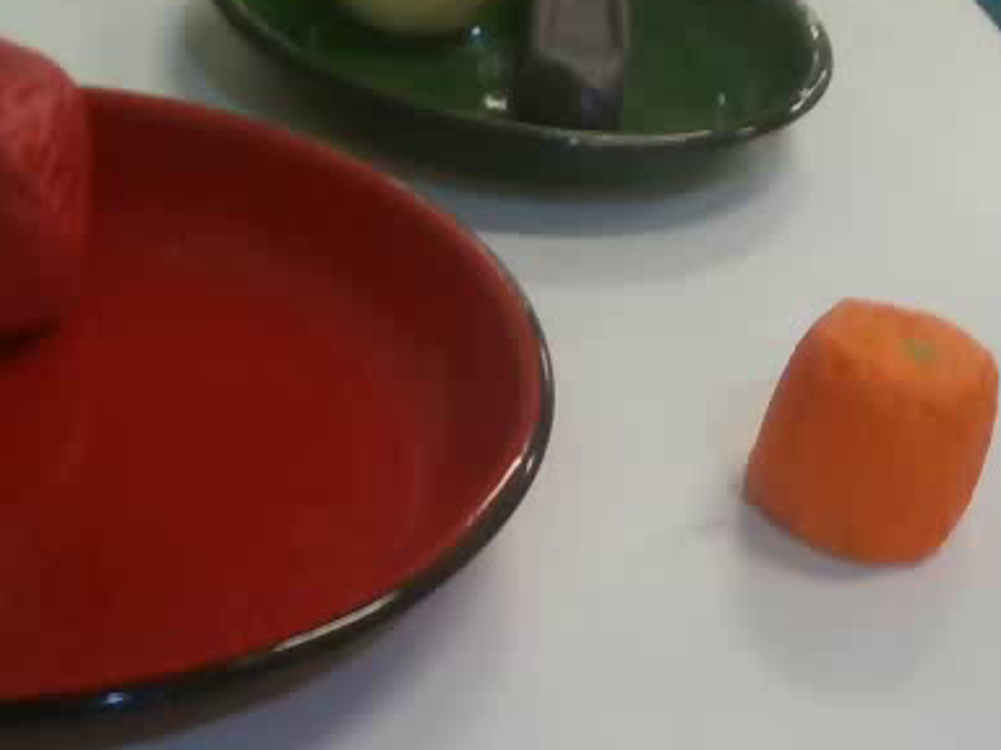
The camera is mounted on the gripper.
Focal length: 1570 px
- For the orange toy fruit at (874, 433) to have a smaller x coordinate than the purple eggplant, which way must the x-axis increase across the image: left or right?
= left
- Would pushing the orange toy fruit at (874, 433) to the left, as seen from the camera, move it toward the purple eggplant?
= yes
- Poking the red plate at (181, 459) so it moves toward the image's vertical centre line: left or right side?
= left
- Which half of the photo would a careless crop have to discard to lose the part of the green plate at (702, 82), right or left?
= right
- If the image were displayed upside down on a monitor, which of the orange toy fruit at (874, 433) or the purple eggplant would a viewer see further up the screen?
= the orange toy fruit
